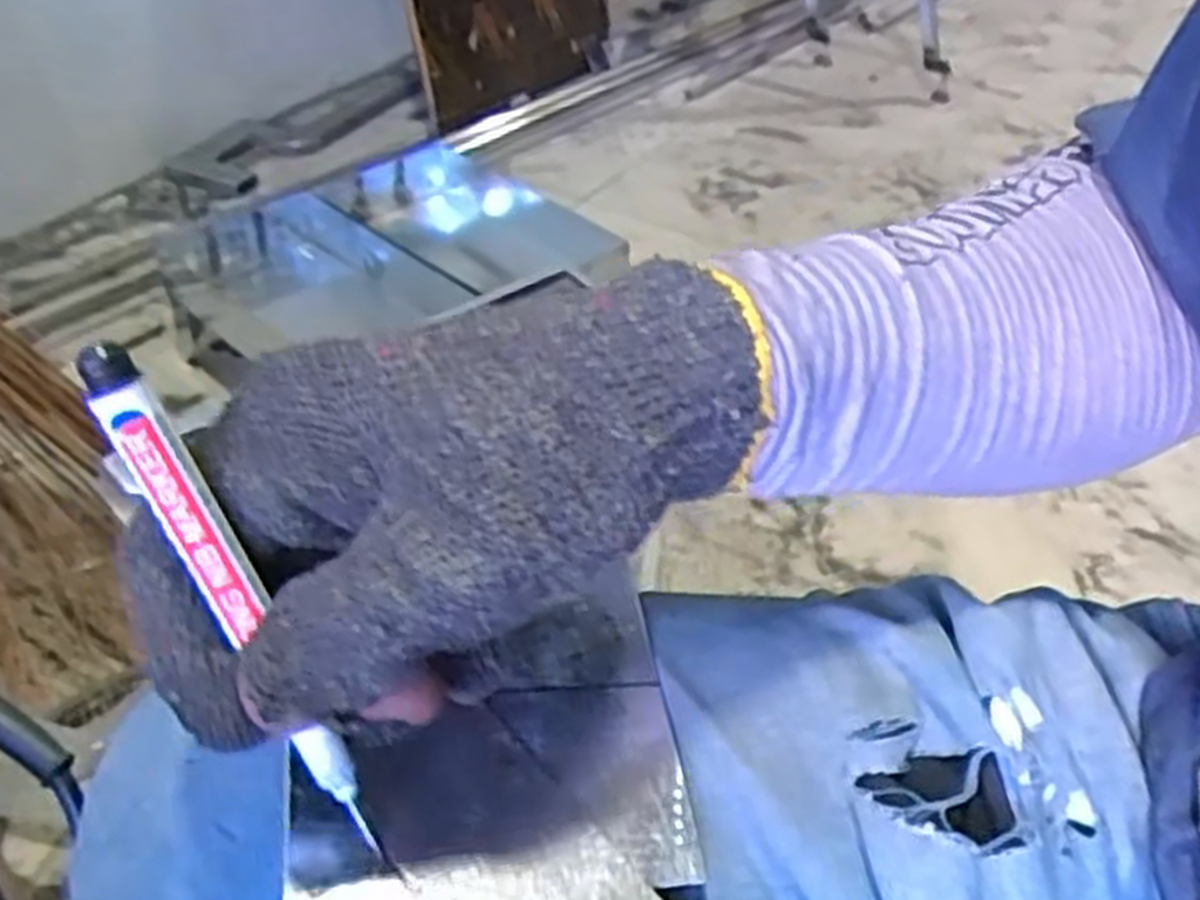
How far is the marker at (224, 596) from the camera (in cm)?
23.5
